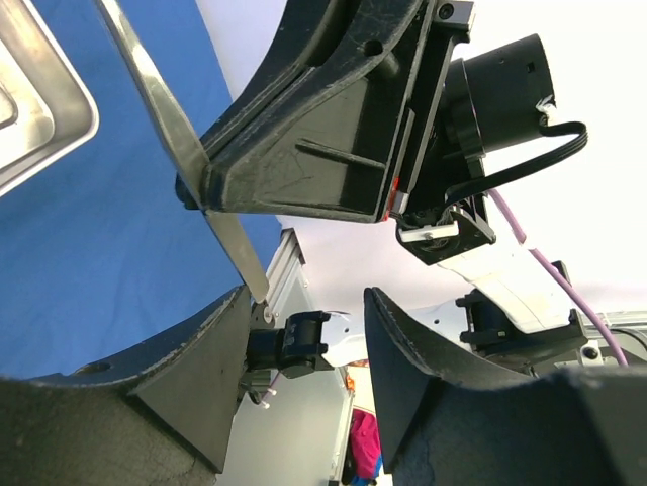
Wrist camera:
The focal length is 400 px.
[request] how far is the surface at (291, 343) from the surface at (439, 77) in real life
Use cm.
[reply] 45.5 cm
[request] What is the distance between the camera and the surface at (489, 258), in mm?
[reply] 327 mm
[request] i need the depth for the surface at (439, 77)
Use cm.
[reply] 16.6 cm
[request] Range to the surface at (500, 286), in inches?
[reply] 14.1 in
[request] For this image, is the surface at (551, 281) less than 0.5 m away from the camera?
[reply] Yep
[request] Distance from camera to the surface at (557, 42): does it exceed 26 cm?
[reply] Yep
